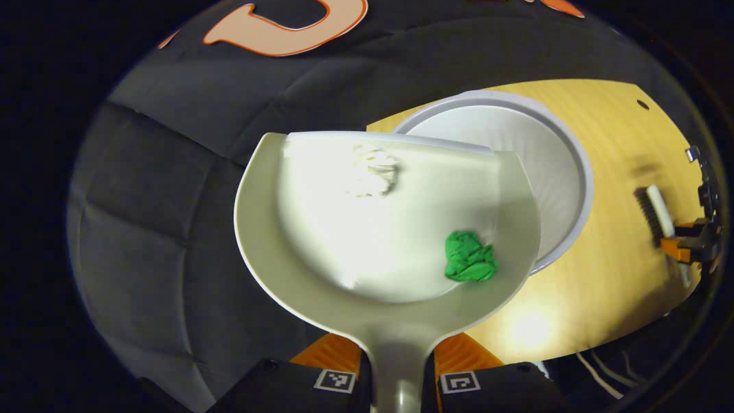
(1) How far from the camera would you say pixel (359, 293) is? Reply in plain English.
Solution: As far as I can tell, pixel (359, 293) is 127 mm from the camera.
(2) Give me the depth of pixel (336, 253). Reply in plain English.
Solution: The depth of pixel (336, 253) is 134 mm.
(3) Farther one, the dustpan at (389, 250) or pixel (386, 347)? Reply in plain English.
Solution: Given the dustpan at (389, 250) and pixel (386, 347), the farther one from the lens is the dustpan at (389, 250).
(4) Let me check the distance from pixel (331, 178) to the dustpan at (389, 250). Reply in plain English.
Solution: Pixel (331, 178) and the dustpan at (389, 250) are 63 mm apart.
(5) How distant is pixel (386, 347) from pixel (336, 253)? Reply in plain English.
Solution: Straight-line distance, pixel (336, 253) to pixel (386, 347): 70 mm.
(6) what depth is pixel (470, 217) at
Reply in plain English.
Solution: The distance between the lens and pixel (470, 217) is 133 mm.
